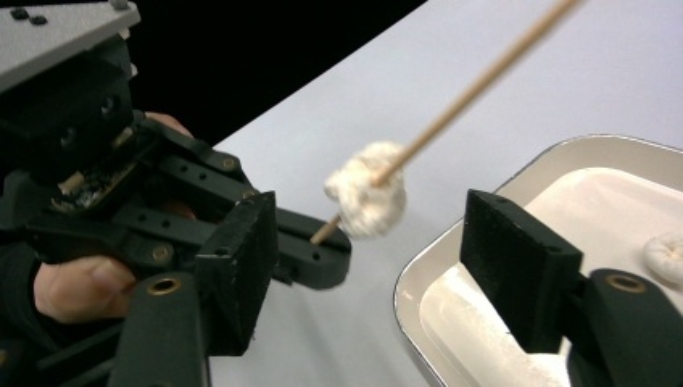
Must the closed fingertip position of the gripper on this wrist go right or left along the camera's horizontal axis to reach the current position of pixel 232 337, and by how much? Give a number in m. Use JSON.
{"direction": "left", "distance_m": 0.029}

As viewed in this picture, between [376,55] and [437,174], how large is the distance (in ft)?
0.824

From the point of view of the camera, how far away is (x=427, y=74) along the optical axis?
1.133ft

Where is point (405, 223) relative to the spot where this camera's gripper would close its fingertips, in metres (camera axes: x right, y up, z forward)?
(0.033, -0.013, 0.114)

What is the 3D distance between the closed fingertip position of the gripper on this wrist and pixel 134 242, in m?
0.085

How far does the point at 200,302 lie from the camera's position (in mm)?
62

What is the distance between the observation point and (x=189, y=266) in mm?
129

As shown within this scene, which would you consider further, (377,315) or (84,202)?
(377,315)

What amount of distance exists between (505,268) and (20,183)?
15.4 cm

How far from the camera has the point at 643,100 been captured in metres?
0.208

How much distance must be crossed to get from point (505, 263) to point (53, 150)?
0.133m

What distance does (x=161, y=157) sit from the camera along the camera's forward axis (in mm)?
151

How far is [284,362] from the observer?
7.69 inches

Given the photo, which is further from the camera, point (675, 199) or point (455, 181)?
point (455, 181)

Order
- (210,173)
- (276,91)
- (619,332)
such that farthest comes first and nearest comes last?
(276,91) > (210,173) > (619,332)

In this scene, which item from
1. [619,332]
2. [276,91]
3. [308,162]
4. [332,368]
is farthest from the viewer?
[276,91]

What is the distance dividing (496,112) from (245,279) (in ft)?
0.811

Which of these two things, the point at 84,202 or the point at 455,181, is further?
the point at 455,181

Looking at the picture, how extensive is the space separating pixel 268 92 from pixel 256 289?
937 mm

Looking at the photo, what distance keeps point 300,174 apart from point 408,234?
0.136 m

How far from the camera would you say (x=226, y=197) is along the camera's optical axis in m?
0.146

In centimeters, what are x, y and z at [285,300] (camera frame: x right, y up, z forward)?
(-3.5, -6.9, 22.6)

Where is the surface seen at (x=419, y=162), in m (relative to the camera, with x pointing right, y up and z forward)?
(0.059, 0.023, 0.261)

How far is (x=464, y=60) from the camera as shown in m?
0.332

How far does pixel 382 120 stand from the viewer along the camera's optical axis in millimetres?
325

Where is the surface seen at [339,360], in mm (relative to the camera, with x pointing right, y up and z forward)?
(-1, -87, 182)

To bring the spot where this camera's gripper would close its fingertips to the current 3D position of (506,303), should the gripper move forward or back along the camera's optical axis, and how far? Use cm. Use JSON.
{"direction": "back", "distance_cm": 3.1}
